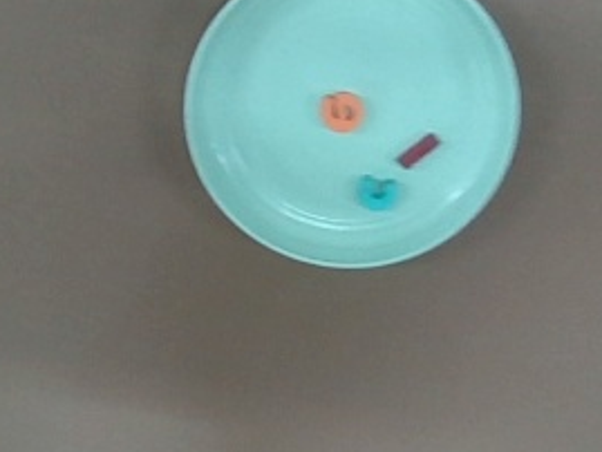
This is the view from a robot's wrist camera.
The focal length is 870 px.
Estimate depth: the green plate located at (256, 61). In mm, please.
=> 527 mm.
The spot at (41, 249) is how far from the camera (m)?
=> 0.590 m.
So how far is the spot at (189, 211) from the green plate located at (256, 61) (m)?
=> 0.112 m.
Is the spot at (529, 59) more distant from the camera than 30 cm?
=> Yep.
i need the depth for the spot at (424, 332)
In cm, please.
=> 60.8 cm.
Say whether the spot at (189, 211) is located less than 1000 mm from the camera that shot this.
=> Yep.
